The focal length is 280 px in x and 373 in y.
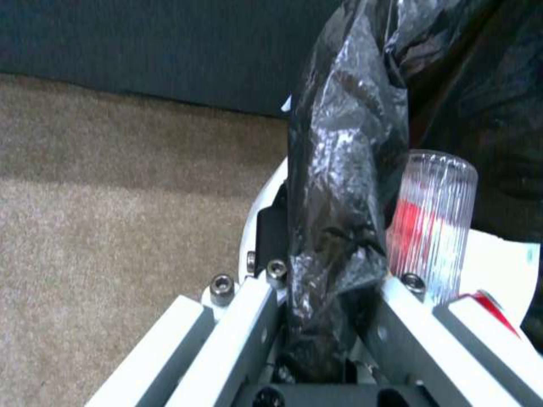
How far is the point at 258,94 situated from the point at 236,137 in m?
0.227

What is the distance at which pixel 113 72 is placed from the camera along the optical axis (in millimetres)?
252

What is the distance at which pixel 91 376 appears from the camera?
13.48 inches

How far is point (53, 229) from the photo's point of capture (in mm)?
382

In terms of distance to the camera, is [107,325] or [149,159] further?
[149,159]

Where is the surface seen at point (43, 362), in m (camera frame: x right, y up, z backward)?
(-0.277, -0.145, -0.333)

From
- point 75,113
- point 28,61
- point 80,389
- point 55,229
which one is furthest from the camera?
point 75,113

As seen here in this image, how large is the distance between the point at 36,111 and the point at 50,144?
0.168ft

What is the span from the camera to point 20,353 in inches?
12.97

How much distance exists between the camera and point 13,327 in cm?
33.6

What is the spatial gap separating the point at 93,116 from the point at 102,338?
0.880 ft

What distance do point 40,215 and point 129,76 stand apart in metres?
0.251

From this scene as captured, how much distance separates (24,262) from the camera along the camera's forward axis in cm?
36.0

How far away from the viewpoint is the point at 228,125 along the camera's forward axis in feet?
1.738

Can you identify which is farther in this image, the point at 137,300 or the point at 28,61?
the point at 137,300

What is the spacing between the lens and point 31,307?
1.138 feet

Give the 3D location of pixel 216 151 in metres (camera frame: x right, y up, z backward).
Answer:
(-0.098, 0.070, -0.503)
